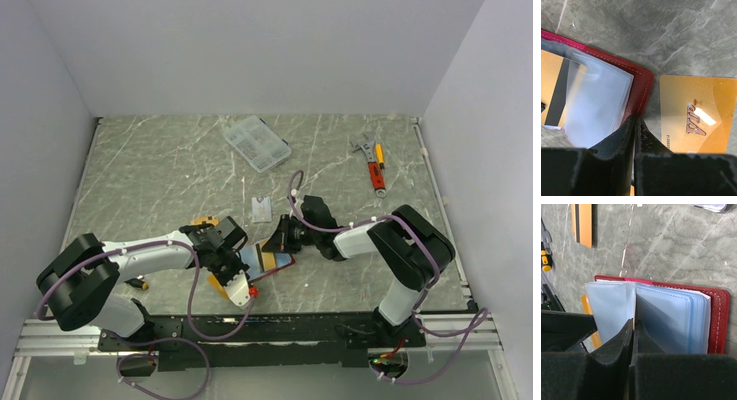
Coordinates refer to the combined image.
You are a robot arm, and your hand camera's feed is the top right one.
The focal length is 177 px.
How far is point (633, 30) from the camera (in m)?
0.120
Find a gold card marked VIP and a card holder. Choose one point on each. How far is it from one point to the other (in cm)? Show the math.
Gold card marked VIP: pixel (698, 114), depth ≈ 13.5 cm
Card holder: pixel (643, 87), depth ≈ 13.6 cm
Offset across the image ≈ 4.7 cm
Depth offset = 13.6 − 13.5 = 0.1 cm
Distance = √(offset across the image² + depth offset²) = √(4.7² + 0.1²) = 4.7 cm
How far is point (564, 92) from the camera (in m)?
0.156
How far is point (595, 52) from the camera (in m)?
0.134
